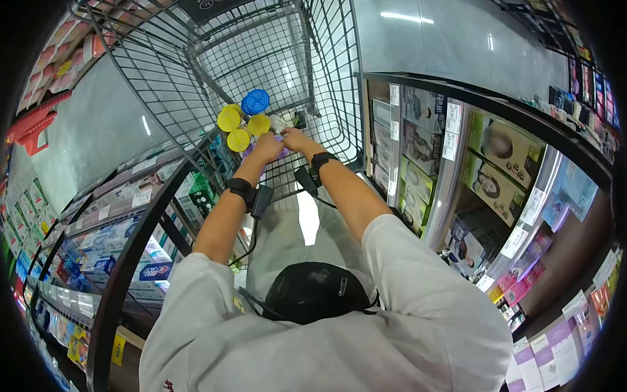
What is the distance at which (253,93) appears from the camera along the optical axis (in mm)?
511

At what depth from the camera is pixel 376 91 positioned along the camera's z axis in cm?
91.0

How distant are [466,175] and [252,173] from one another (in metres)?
0.599

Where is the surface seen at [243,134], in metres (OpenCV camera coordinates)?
(-0.205, -0.181, 0.561)

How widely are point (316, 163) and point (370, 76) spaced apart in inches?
28.87

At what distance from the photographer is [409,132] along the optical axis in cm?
71.0

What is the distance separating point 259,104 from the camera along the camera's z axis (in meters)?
0.527

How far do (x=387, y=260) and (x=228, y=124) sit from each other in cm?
53.0

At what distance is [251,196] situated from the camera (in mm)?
410

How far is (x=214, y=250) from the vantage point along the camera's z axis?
1.056 feet

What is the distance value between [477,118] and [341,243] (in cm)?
54.0

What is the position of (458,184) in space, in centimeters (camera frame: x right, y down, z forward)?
(46.5, -3.9, 54.2)

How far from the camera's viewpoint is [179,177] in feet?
1.440

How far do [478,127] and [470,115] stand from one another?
4.2 cm

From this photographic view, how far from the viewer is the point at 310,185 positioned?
1.469ft

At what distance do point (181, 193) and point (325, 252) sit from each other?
563 millimetres

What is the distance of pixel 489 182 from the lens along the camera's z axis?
409 millimetres

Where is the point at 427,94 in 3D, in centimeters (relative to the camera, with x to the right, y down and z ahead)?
(35.9, -32.1, 52.3)
